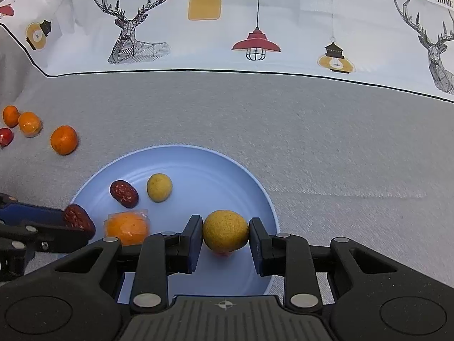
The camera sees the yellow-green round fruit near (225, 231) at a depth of 0.14 m.
